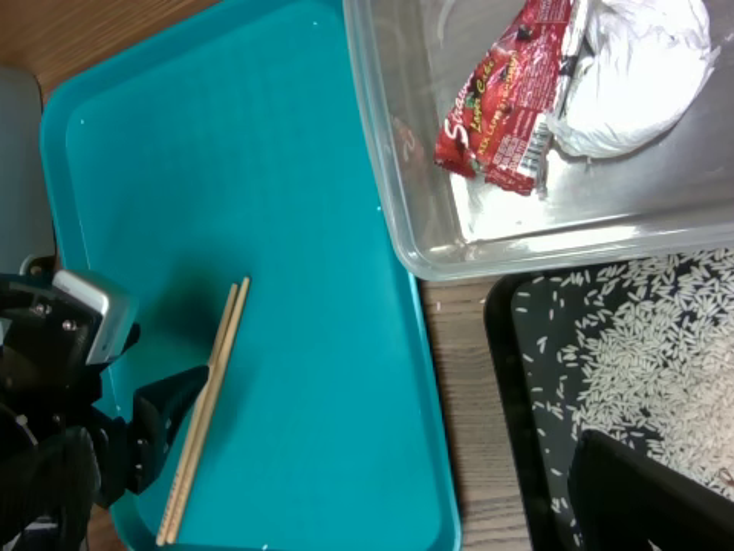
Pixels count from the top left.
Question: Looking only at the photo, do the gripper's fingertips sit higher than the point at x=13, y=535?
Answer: yes

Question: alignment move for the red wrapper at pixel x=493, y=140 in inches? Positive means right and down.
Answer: (3.5, -1.0)

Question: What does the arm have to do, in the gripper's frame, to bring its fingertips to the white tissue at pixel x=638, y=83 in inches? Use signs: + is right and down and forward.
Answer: (5.5, -2.2, 6.6)

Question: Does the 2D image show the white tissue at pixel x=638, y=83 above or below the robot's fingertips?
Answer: above

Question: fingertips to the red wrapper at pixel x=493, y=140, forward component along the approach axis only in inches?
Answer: 8.1

